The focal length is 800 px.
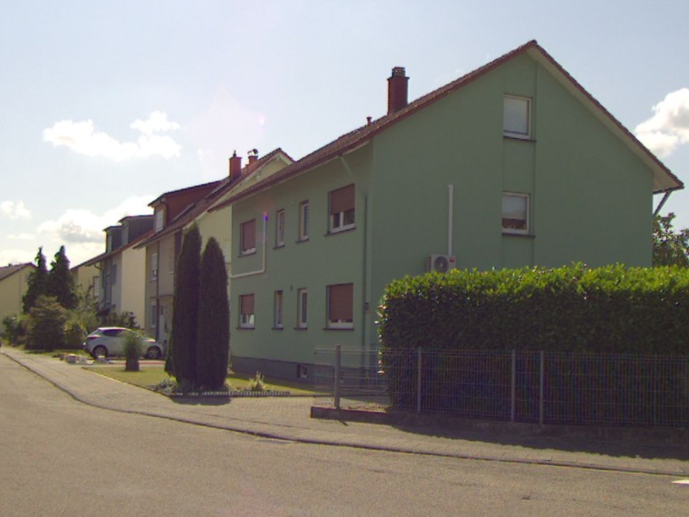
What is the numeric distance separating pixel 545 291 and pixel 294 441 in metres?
4.66

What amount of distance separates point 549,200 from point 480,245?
2.85 meters

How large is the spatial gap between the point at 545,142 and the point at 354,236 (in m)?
6.74

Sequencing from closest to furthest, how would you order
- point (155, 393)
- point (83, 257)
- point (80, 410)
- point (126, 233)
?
1. point (80, 410)
2. point (155, 393)
3. point (126, 233)
4. point (83, 257)

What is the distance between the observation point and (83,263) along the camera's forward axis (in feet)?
225

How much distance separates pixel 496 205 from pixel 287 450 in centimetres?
1561

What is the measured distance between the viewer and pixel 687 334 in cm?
1241

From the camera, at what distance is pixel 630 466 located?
9899 mm

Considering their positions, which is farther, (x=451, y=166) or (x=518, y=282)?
(x=451, y=166)

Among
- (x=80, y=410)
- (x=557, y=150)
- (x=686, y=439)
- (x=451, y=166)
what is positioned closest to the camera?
(x=686, y=439)

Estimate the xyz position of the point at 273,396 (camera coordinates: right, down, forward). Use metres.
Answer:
(-1.48, 2.75, 16.39)

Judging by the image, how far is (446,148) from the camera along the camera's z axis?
23.1 meters

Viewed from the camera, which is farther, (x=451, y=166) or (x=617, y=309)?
(x=451, y=166)

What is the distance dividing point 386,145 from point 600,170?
7.58 metres

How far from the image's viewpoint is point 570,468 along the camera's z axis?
9.13 meters

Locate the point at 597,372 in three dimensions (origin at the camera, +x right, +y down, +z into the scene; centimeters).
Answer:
(382, 167, 1247)

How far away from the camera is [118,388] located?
17705mm

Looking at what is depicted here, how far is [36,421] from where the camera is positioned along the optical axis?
11.3 meters

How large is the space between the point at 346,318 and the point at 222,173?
987 inches

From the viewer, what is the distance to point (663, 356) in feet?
40.7

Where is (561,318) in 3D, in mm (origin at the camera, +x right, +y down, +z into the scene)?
(3289, 903, 12598)

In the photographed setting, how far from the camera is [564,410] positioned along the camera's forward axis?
1248cm

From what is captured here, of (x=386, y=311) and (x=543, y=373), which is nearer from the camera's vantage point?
(x=543, y=373)
